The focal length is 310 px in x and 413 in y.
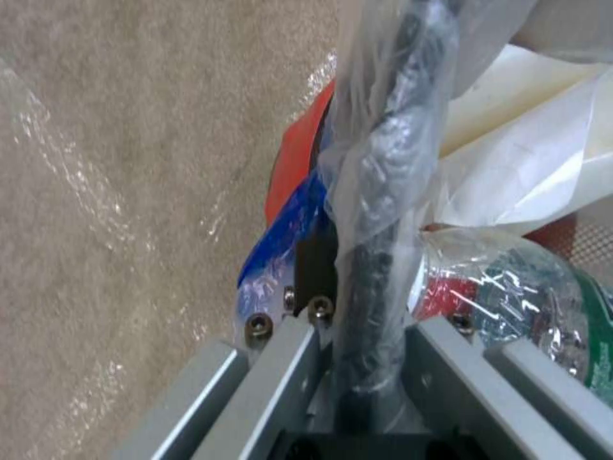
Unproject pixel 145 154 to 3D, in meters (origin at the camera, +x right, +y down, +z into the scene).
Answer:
(-0.195, -0.066, 0.377)

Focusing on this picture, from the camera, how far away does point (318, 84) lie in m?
0.462

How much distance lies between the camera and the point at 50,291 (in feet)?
1.131

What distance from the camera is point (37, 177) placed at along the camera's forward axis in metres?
0.338

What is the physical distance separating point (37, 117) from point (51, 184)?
2.18 inches

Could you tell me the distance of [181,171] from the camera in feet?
1.288

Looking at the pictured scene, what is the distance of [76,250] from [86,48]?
172 mm

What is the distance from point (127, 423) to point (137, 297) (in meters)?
0.118

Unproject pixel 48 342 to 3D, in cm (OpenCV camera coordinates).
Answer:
(-29.0, 9.7, 34.5)

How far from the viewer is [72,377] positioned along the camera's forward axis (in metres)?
0.354

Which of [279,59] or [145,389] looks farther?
[279,59]

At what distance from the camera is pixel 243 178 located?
1.390 ft

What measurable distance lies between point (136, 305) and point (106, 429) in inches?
4.53

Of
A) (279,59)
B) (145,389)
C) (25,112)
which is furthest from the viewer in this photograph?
(279,59)

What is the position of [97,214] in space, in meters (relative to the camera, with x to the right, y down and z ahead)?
(-0.243, -0.011, 0.360)

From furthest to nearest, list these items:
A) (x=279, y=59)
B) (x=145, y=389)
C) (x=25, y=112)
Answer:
(x=279, y=59) → (x=145, y=389) → (x=25, y=112)

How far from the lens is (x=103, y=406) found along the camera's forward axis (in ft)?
1.205

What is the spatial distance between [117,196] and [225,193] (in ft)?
0.413

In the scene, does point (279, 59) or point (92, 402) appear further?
point (279, 59)

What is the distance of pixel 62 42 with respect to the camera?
343 millimetres

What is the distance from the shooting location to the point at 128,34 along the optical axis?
366mm

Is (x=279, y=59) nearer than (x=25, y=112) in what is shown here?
No

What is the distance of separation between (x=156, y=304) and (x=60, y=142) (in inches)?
6.80
